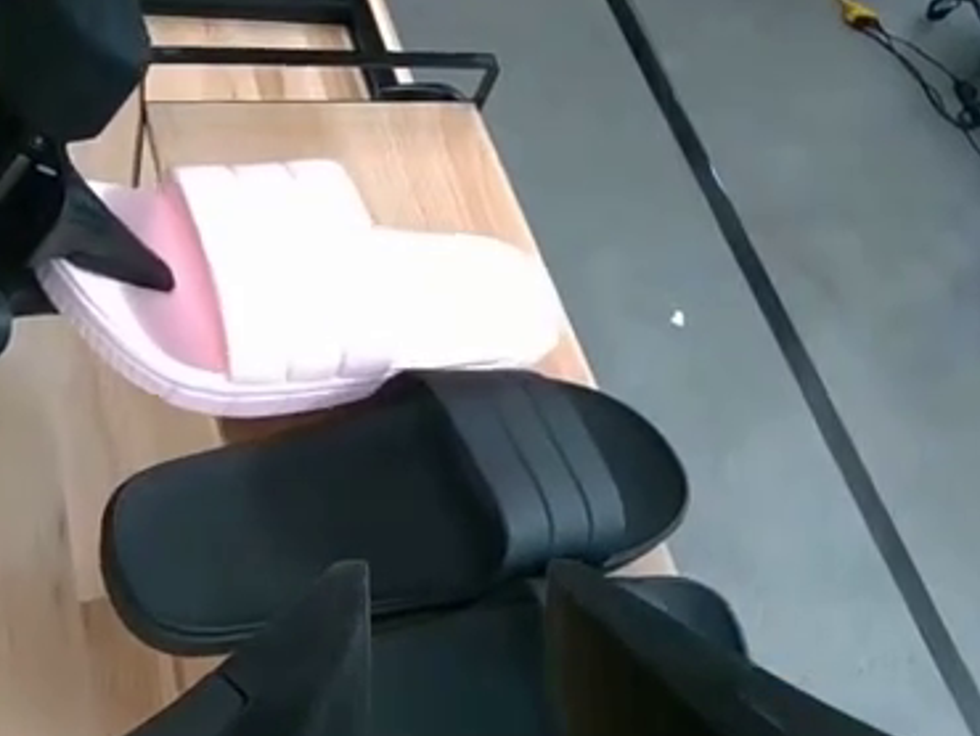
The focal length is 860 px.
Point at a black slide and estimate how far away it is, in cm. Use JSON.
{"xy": [491, 472], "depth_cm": 35.9}
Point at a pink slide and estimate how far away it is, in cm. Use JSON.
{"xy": [321, 303], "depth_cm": 34.5}
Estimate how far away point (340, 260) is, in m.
0.355
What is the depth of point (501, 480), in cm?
35.8
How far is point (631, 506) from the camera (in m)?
0.370
